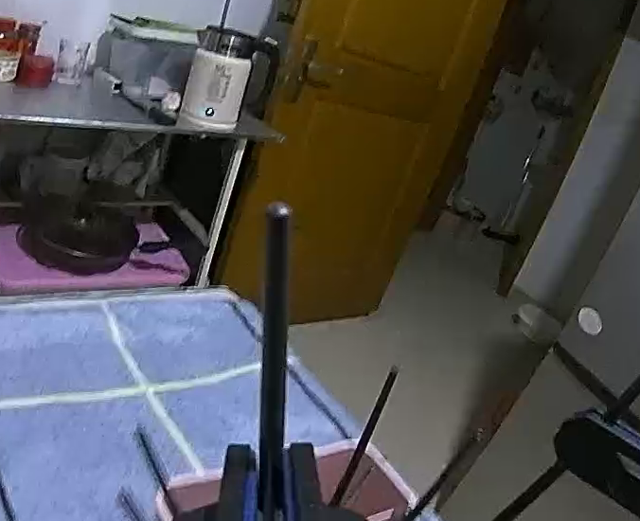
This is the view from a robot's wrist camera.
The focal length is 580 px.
Can you see whether the point at (559, 22) or the point at (333, 134) is farther from the camera?
The point at (559, 22).
ok so the point at (542, 114) and the point at (610, 520), which one is further away from the camera in this shot
The point at (542, 114).
Is the point at (360, 500) farther from the camera than the point at (350, 305)?
No.
